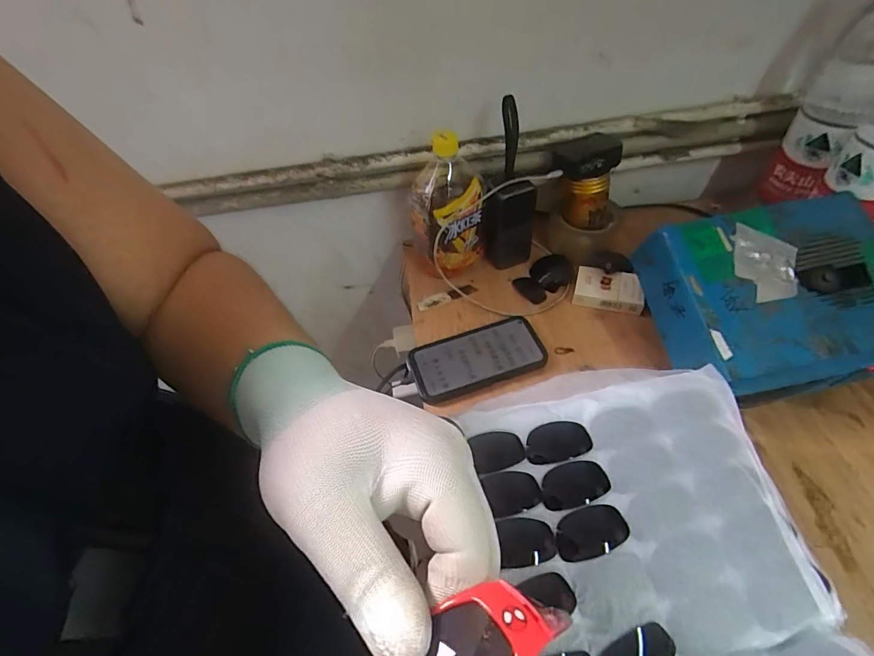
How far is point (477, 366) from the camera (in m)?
0.555
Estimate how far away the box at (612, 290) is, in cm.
60.9
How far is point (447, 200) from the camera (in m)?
0.558
